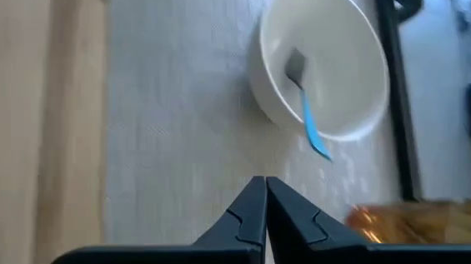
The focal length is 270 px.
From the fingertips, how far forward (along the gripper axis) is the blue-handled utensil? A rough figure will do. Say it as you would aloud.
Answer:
Twenty-two centimetres
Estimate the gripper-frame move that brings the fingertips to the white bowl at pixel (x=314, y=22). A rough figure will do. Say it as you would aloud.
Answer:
Right by seven centimetres / up by seven centimetres / forward by twenty-two centimetres
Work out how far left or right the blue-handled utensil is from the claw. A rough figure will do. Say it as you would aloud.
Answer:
Right by five centimetres
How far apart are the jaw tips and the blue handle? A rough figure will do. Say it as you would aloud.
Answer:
Eleven centimetres
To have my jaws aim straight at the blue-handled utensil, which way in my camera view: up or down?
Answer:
Up
